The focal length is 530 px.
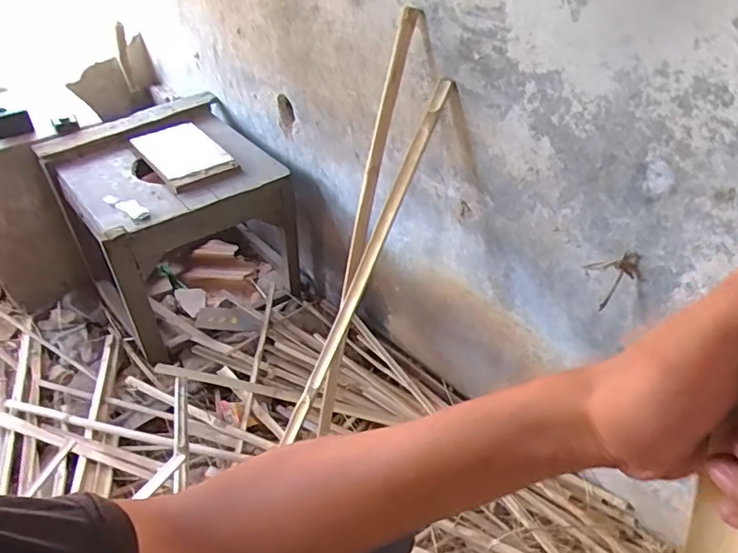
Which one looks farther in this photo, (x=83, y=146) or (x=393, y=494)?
(x=83, y=146)

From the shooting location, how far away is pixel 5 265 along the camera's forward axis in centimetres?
124.7

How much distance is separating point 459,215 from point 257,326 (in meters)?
0.598

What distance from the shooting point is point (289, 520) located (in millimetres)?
302

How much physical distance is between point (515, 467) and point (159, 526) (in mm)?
217

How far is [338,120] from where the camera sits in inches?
41.23

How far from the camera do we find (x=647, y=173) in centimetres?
64.4

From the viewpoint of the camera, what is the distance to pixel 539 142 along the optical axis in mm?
717

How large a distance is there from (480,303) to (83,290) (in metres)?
0.972

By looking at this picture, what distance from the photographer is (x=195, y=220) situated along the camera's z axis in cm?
107.0

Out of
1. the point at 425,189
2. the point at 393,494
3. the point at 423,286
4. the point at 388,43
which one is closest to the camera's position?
the point at 393,494

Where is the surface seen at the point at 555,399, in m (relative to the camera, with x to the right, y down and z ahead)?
(0.085, 0.056, 0.241)

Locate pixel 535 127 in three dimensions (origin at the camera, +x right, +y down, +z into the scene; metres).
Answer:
(0.227, -0.202, 0.716)

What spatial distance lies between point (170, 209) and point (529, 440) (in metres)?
0.936

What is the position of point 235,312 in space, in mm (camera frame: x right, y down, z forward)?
(-331, 88, 1312)

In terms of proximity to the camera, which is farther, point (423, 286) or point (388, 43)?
point (423, 286)

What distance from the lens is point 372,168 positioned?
857 millimetres

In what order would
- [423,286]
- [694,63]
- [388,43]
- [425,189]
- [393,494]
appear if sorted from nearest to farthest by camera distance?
[393,494] → [694,63] → [388,43] → [425,189] → [423,286]

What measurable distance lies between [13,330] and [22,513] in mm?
1180

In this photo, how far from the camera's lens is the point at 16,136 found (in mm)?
1168

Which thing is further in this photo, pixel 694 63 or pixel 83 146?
pixel 83 146

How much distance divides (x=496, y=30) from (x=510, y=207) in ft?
0.836

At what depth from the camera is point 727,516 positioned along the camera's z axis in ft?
0.668
